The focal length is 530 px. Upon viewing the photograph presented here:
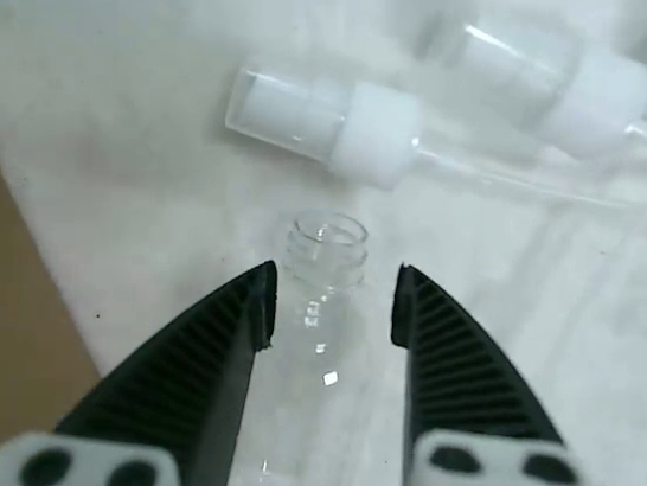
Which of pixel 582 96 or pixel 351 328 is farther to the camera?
pixel 351 328

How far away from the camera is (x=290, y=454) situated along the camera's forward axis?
0.199 metres

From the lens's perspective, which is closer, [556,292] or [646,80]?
[646,80]

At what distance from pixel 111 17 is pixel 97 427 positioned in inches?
4.06

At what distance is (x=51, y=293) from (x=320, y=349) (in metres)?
0.086

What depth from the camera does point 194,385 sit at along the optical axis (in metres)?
0.096

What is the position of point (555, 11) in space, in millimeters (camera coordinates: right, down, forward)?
(57, -57, 132)

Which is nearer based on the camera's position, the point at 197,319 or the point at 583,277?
the point at 197,319

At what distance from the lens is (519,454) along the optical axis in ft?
0.254

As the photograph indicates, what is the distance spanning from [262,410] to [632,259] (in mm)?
129

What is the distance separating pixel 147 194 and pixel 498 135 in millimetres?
102

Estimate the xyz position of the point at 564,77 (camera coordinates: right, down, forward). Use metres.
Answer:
(0.059, -0.040, 0.130)

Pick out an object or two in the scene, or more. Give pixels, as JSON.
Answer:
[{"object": "clear bottle", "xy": [326, 253]}]

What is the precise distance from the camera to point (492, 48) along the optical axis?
133 mm

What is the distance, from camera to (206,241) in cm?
16.3

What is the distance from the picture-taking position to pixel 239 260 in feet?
0.543

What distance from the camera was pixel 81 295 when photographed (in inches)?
6.75

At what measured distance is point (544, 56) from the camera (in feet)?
0.436
